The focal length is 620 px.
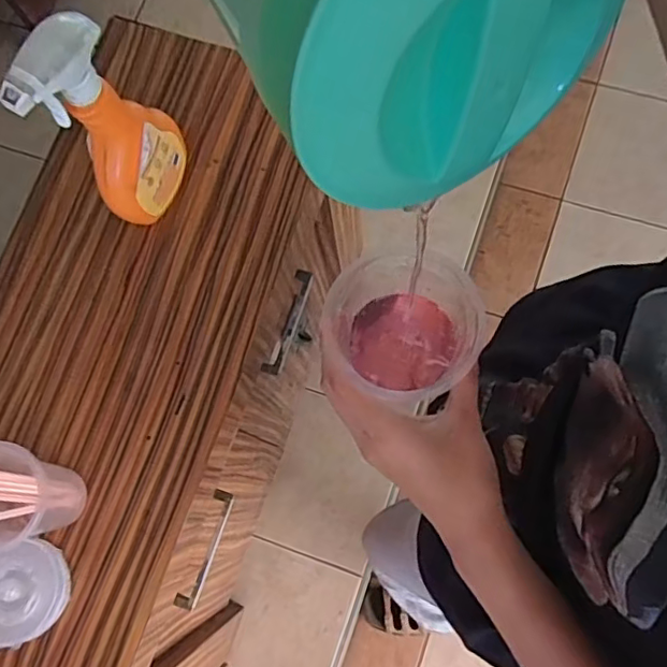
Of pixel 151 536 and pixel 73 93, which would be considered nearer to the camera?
pixel 73 93

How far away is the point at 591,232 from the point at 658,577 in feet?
4.057

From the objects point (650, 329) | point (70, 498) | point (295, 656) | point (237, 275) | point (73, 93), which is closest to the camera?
point (650, 329)

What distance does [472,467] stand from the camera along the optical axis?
13.20 inches

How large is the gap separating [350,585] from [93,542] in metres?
0.640

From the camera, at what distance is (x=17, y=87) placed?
457 mm

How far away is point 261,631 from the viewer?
1.094 m

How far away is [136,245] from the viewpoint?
0.654 metres

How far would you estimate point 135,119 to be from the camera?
58.0 centimetres

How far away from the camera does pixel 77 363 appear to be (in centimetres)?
63.3

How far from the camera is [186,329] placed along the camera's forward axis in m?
0.641

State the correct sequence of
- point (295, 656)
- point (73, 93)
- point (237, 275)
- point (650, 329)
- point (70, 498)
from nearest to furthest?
1. point (650, 329)
2. point (73, 93)
3. point (70, 498)
4. point (237, 275)
5. point (295, 656)

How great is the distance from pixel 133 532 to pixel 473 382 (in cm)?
40.6

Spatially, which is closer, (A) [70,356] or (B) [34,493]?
(B) [34,493]

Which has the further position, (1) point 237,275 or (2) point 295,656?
(2) point 295,656

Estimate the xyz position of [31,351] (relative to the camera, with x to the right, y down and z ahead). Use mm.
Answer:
(-314, 20, 641)

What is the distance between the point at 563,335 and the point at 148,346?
1.338ft

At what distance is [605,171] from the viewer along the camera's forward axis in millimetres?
1325

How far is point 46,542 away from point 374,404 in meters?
0.418

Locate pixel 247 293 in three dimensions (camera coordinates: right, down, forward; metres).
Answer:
(-0.091, -0.041, 0.653)

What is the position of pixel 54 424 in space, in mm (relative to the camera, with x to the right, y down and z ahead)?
(-282, 93, 617)

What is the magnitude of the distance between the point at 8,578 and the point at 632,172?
131.5cm

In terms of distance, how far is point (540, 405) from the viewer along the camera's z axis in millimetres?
387
